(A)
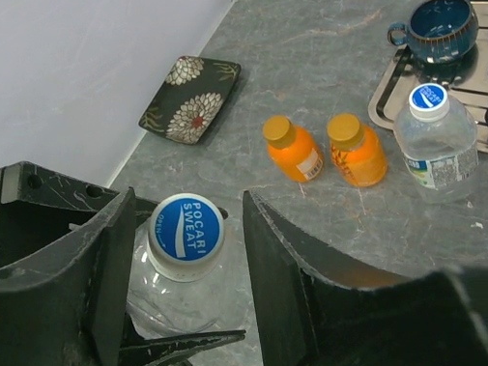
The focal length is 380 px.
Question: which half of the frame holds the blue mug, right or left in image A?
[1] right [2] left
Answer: [1] right

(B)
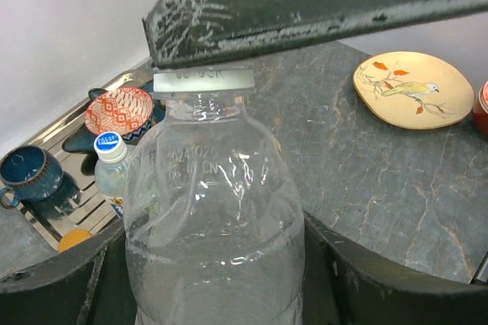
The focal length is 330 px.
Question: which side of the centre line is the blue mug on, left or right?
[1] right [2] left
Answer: [2] left

